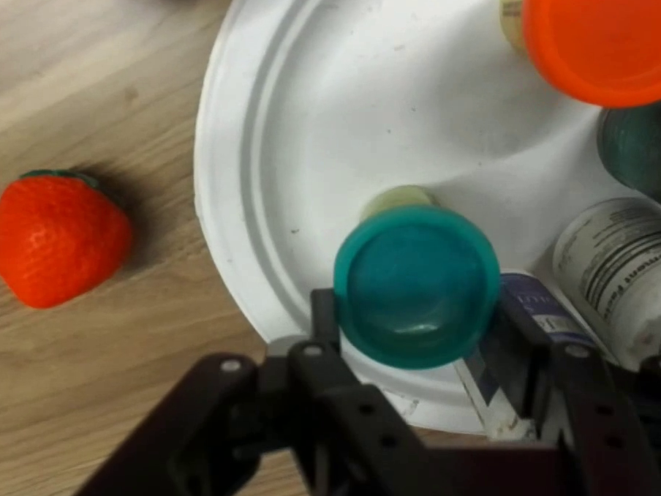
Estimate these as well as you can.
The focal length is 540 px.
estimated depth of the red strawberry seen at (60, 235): 174 mm
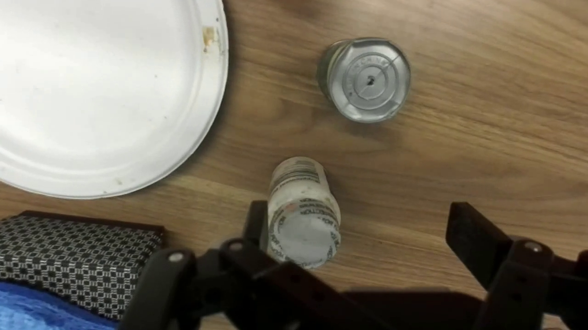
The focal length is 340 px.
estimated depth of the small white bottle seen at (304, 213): 180 mm
